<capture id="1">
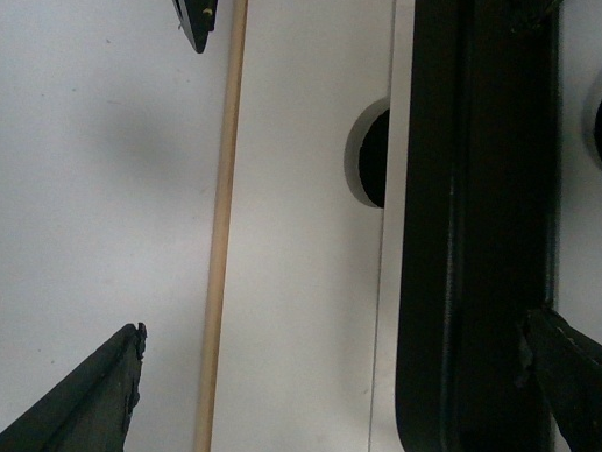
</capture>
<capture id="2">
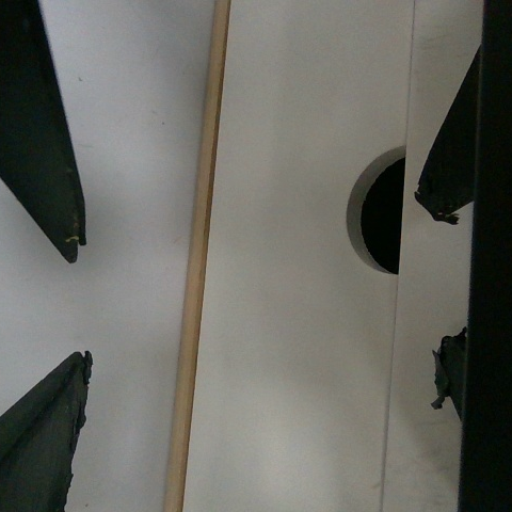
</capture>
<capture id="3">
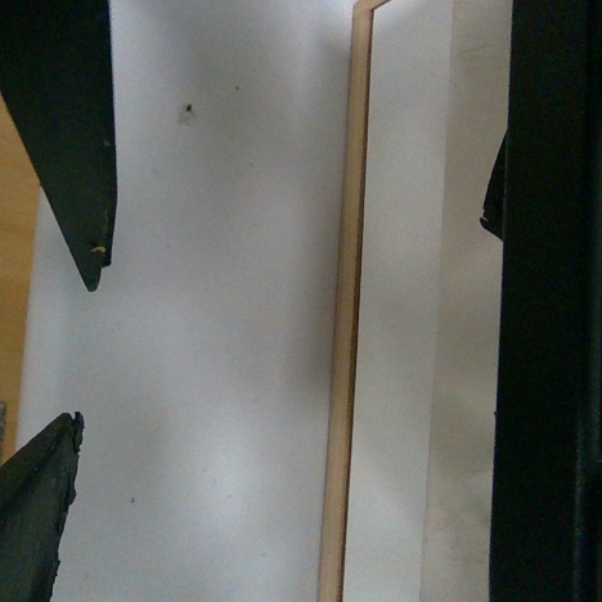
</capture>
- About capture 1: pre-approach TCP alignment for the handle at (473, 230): Right 4 centimeters; up 2 centimeters.
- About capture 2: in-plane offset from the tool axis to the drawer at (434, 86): Right 5 centimeters; up 5 centimeters.
